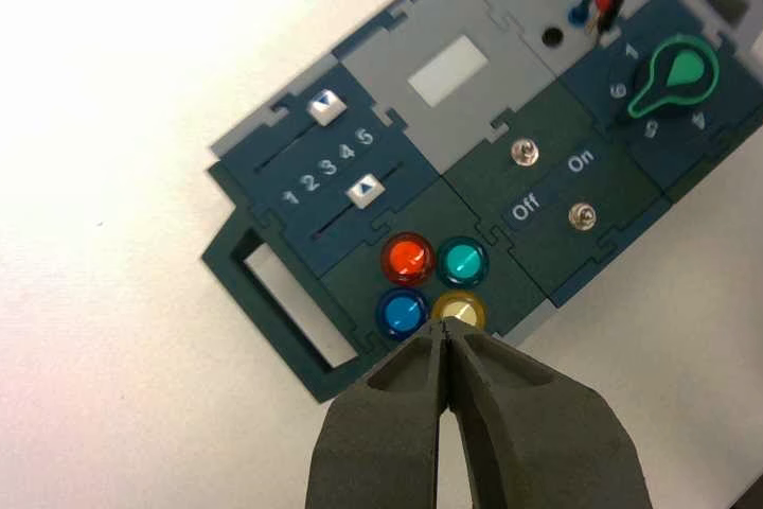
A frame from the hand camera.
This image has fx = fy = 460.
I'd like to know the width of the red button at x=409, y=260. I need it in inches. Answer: Probably around 1.2 inches.
